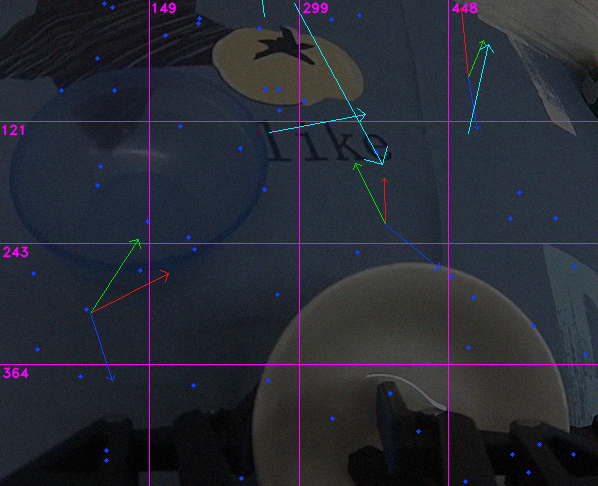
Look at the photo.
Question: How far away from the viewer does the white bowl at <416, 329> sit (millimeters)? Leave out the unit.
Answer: 159

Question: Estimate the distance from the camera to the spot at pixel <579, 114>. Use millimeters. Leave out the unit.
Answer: 419

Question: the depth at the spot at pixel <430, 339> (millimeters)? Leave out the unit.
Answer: 160

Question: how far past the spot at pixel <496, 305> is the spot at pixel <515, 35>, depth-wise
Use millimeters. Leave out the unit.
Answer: 327

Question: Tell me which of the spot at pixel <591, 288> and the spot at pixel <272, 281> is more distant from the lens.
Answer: spot at pixel <591, 288>

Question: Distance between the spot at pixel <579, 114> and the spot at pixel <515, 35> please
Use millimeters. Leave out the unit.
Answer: 145

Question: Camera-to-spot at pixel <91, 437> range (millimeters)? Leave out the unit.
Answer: 83

